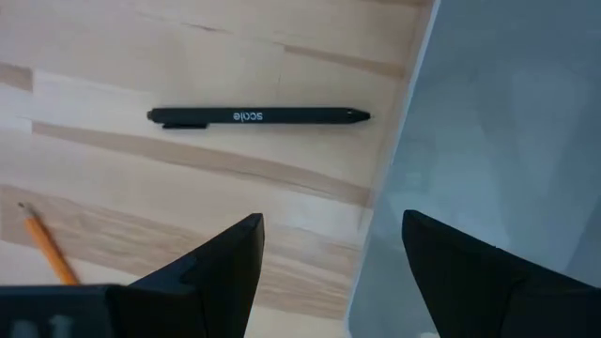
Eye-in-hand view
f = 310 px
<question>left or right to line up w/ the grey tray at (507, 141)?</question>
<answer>right</answer>
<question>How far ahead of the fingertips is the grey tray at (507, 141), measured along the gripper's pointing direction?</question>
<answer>approximately 8.0 cm</answer>
